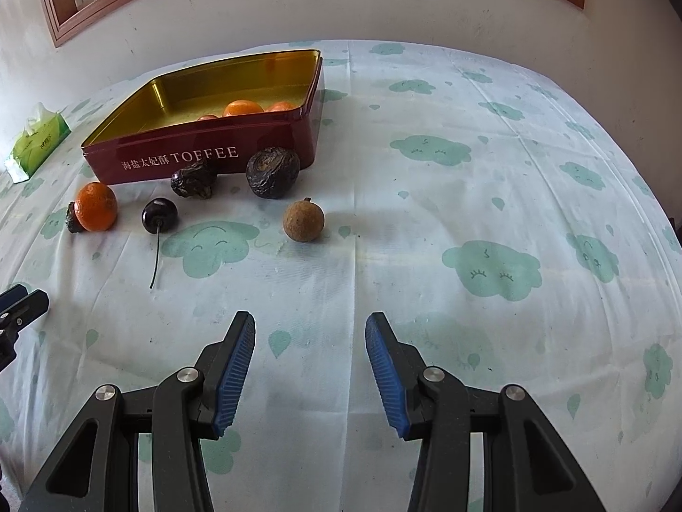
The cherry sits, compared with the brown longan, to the left in the photo.
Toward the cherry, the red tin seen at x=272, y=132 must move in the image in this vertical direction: down.
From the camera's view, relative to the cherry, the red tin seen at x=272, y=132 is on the right.
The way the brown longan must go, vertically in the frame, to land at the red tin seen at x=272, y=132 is up.
